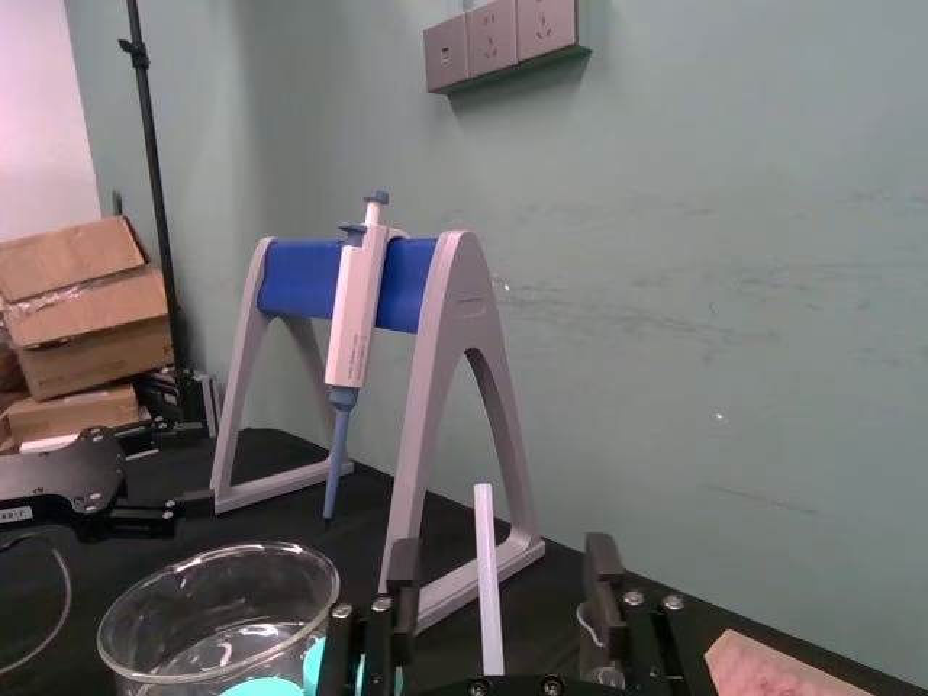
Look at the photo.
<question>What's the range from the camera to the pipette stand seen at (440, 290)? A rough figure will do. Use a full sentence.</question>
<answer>From where the picture was taken, the pipette stand seen at (440, 290) is about 37cm away.</answer>
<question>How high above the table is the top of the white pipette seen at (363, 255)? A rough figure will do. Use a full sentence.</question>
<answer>Measured up from the table, the highest point of the white pipette seen at (363, 255) is at 27cm.</answer>
